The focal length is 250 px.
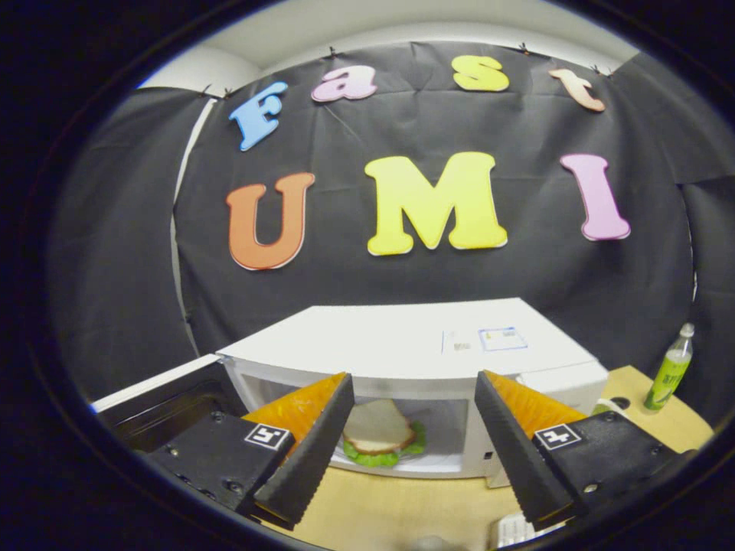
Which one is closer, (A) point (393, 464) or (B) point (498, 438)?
(B) point (498, 438)

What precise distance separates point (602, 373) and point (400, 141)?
70.6 cm

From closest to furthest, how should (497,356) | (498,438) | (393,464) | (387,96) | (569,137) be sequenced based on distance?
(498,438)
(497,356)
(393,464)
(569,137)
(387,96)

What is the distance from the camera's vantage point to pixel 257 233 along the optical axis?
0.704 m

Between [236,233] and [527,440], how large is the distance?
86.6 cm

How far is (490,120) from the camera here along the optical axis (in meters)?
0.504

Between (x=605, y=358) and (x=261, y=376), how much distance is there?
2.669 feet

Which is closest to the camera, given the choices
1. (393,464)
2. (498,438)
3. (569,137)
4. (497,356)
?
(498,438)

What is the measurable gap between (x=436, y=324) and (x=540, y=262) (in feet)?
1.215

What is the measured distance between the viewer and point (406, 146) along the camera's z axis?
0.581 m

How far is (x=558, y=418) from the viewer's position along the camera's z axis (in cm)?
6.3

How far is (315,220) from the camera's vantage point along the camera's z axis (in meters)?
0.644

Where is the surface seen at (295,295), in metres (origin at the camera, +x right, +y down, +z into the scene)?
(-0.204, 0.061, 0.675)

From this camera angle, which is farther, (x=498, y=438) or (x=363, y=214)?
(x=363, y=214)

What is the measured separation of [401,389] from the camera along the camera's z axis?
19.8 centimetres

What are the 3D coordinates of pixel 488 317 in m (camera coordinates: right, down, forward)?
(0.170, 0.069, 0.317)

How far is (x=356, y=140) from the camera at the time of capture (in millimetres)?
604

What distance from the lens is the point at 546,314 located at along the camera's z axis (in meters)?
0.484

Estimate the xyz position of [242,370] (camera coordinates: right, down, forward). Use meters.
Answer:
(-0.167, 0.135, 0.265)

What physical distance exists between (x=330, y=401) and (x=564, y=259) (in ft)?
2.030

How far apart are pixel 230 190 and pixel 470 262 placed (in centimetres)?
82.5

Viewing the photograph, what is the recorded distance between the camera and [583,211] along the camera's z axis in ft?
1.404

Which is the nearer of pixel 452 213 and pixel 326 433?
pixel 326 433
